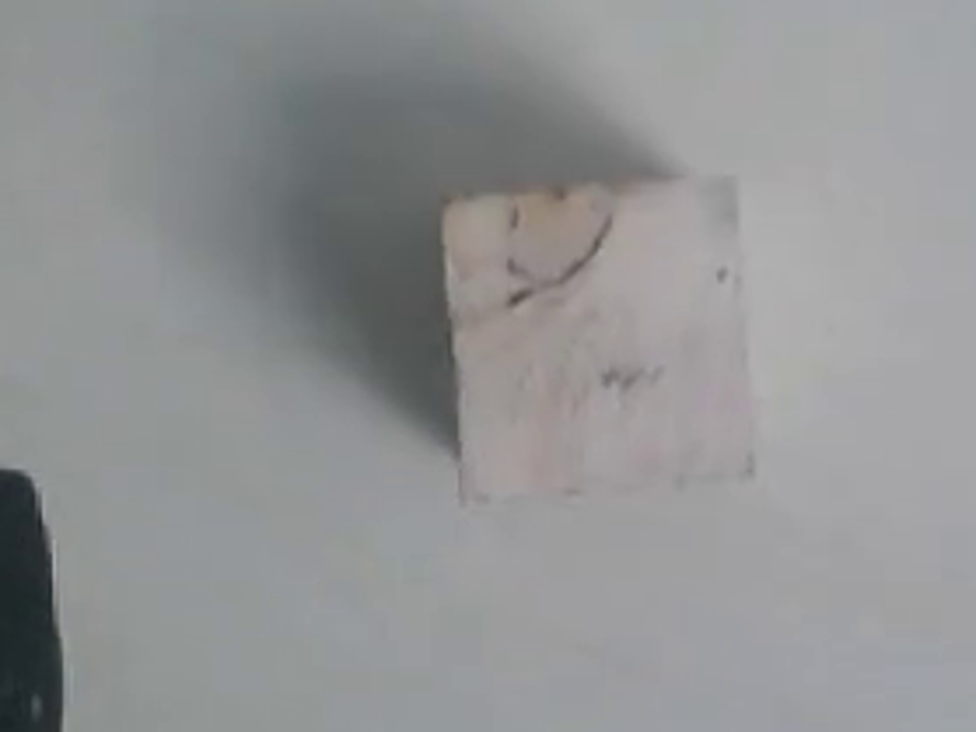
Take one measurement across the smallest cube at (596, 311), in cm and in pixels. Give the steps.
Actual size: about 3.9 cm
Edges: (586, 183), (612, 487)
Size in pixels = sqrt((612 - 586)^2 + (487 - 183)^2) = 305 px
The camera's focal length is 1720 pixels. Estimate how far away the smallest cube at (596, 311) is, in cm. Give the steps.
Distance = focal length * actual size / size in pixels = 1720 * 3.9 / 305 = 22.0 cm
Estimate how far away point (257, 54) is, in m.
0.27
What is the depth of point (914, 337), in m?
0.27
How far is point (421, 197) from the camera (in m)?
0.27
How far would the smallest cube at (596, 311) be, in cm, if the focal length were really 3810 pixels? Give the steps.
Distance = focal length * actual size / size in pixels = 3810 * 3.9 / 305 = 48.7 cm
